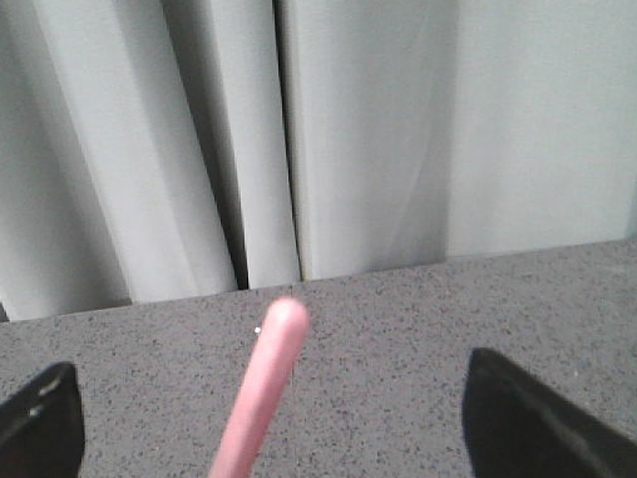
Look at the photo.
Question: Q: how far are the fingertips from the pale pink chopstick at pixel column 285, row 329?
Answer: It's 1.4 centimetres.

